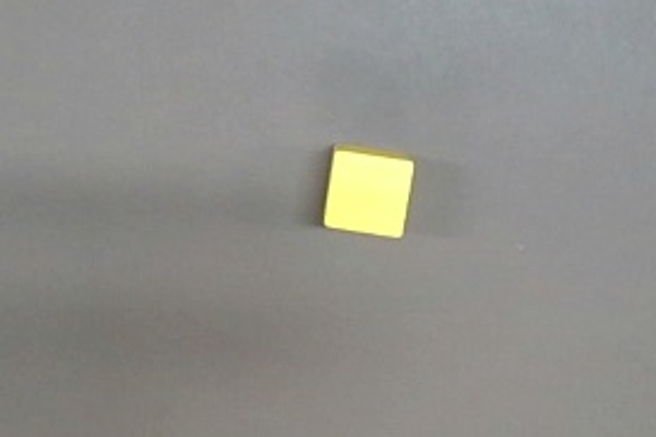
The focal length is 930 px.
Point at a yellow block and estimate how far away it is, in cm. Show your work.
Position in the image: (366, 183)
Edges: (327, 185), (410, 198)
Apparent span = √((410 - 327)² + (198 - 185)²) = 84 px
Physical span ≈ 5.2 cm
Distance from the camera = focal length × physical span / apparent span = 930 × 5.2 / 84 = 57.6 cm
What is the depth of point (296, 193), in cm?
62.6
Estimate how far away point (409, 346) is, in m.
0.643
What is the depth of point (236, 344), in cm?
64.4
